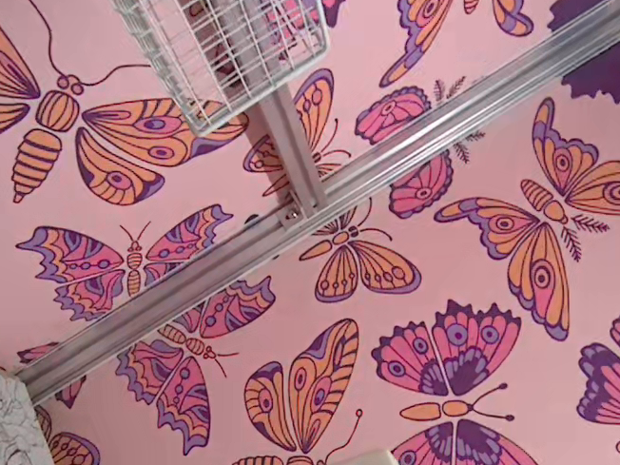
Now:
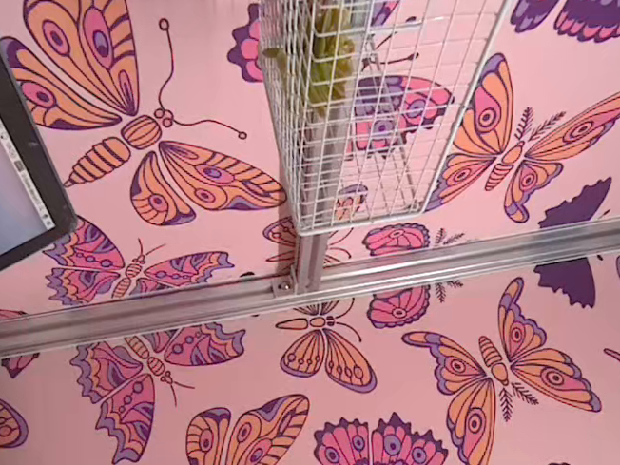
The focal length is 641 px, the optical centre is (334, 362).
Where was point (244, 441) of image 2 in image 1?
[303, 387]
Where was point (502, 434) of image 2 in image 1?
[577, 277]
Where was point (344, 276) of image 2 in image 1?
[351, 178]
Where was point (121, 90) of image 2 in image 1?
[10, 74]
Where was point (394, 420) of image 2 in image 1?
[451, 308]
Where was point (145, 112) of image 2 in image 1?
[48, 88]
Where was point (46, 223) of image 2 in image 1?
out of view
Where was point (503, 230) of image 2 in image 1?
[509, 52]
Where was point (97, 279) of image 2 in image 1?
[104, 282]
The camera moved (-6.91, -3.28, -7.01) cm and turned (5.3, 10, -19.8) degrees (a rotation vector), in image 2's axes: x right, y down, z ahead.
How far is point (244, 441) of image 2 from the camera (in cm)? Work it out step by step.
Match in image 1: (303, 387)
Lens distortion: small
Without the rotation = (303, 387) rotated by (-5.3, -10, 19.8) degrees = (173, 415)
Shift in x = 173 - 244 = -71 px
Pixels from centre = 173 - 334 = -161 px
Depth = (focal length * move right - pixels from centre * move ahead) / shift = (641 * (-6.91) - (-161) * (-7.01)) / (-71) = (-4429.31 - 1128.61) / (-71) = -5557.92 / (-71) = 78.3 cm
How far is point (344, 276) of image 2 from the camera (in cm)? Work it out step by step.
Match in image 1: (351, 178)
Lens distortion: small, but non-square pixels can throw off triangulation
Estimated depth ~ 84.9 cm
